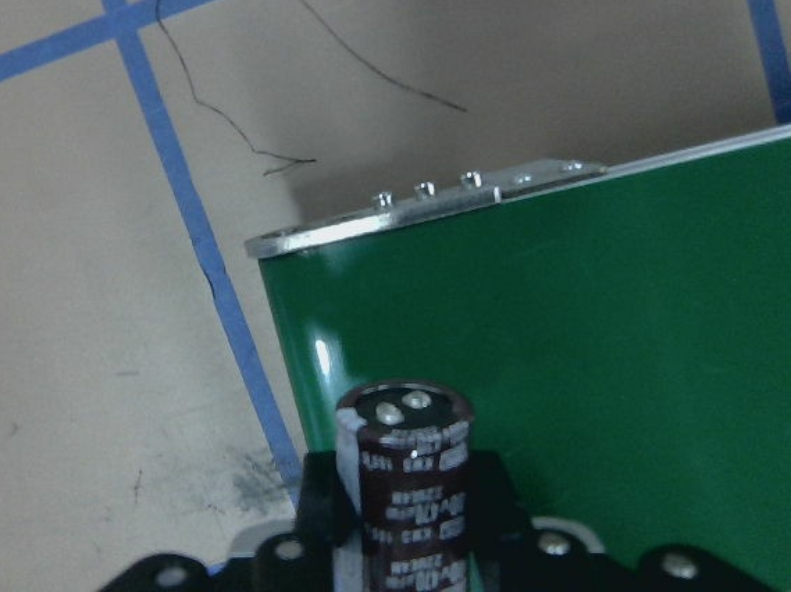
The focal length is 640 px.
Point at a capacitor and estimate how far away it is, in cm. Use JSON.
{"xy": [403, 431], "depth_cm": 13.4}
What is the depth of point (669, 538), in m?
0.21
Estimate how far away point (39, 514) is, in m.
0.30
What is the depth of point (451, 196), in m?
0.20
